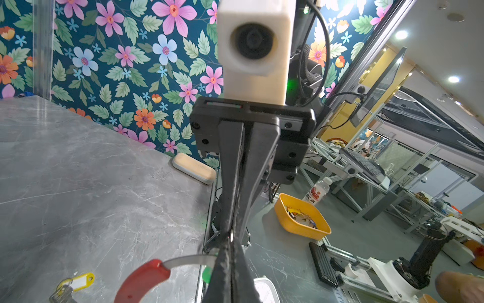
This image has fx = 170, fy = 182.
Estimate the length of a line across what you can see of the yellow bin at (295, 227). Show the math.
True size ~ 26.1 cm
Edge pixels: (274, 208), (330, 228)
Size in the image = sqrt((330 - 274)**2 + (228 - 208)**2) = 59 px
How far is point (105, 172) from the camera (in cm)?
49.9
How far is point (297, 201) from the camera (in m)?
0.795
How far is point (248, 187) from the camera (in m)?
0.113
